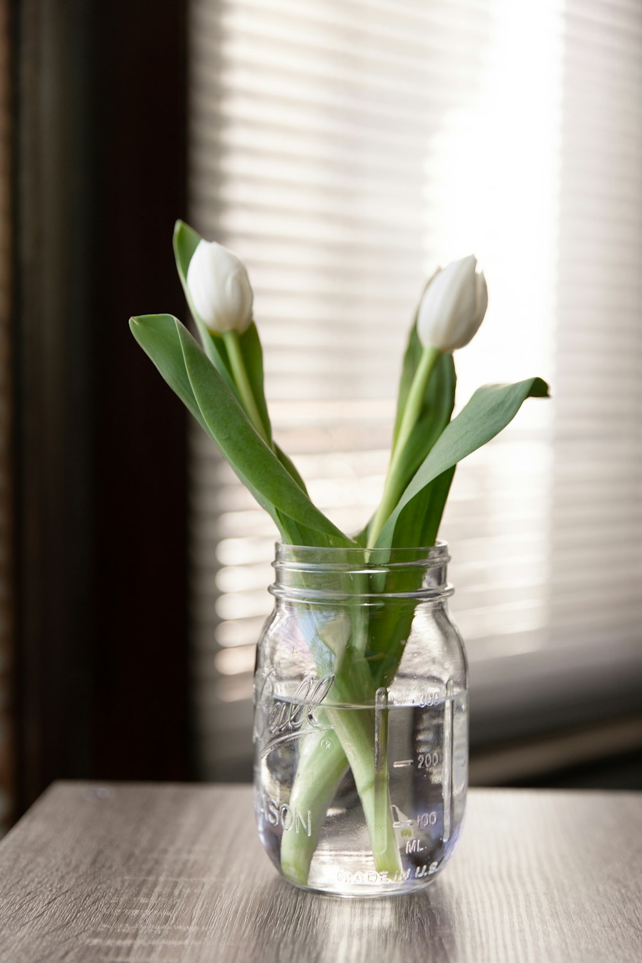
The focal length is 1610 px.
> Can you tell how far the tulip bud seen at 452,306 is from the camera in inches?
Measured from the camera, the tulip bud seen at 452,306 is 23.2 in away.
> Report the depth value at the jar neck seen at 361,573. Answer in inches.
The jar neck seen at 361,573 lies at roughly 23.3 in from the camera.
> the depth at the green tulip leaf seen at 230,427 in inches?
The depth at the green tulip leaf seen at 230,427 is 23.2 in.
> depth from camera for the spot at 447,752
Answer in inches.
The camera is separated from the spot at 447,752 by 23.8 in.
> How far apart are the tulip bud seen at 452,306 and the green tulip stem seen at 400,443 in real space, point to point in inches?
The green tulip stem seen at 400,443 lies at a distance from the tulip bud seen at 452,306 of about 2.4 in.
